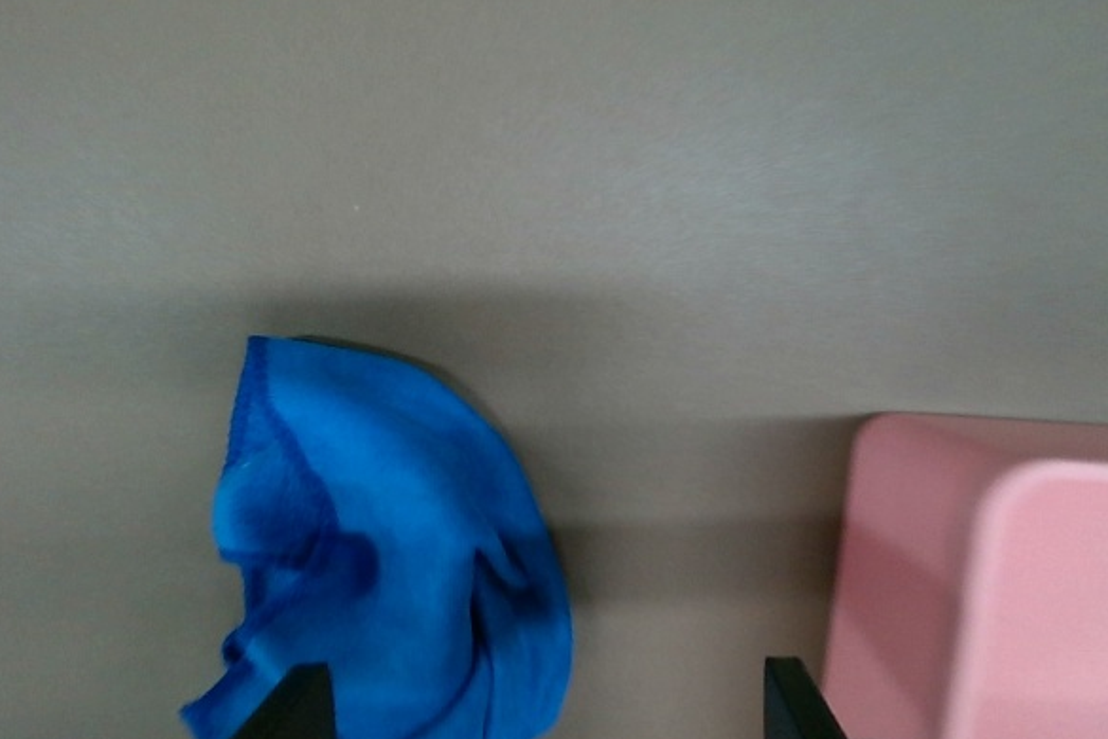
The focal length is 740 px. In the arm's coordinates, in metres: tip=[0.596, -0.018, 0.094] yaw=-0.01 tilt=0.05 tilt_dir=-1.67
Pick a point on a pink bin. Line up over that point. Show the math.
Pink bin: at (1016, 630)
Spot straight below the gripper: (564, 530)
Gap right in the image ≈ 0.162 m
Gap up in the image ≈ -0.040 m
Image right, in the arm's axes = (cos(yaw), sin(yaw)) = (cos(-0.01), sin(-0.01)) = (1.000, -0.010)
Image up, in the arm's axes = (-sin(yaw), cos(yaw)) = (0.010, 1.000)
Move = gap right · image right + gap up · image up = 0.162 · (1.000, -0.010) + (-0.040) · (0.010, 1.000) = (0.162, -0.042) m
Target = tip + move = (0.596, -0.018) + (0.162, -0.042) = (0.758, -0.060) m
Distance to move = √(0.162² + (-0.042)²) = 0.167 m
Lined up already (within 0.02 m)? 0.167 ≥ 0.02, so no
